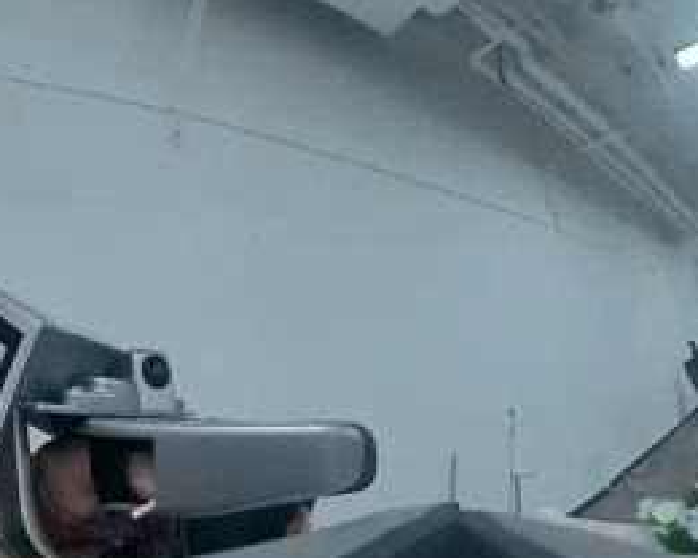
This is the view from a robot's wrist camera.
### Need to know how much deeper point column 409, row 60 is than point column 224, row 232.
approximately 0.74 metres

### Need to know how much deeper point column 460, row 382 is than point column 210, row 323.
approximately 0.50 metres

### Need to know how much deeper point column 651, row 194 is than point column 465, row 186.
approximately 1.04 metres

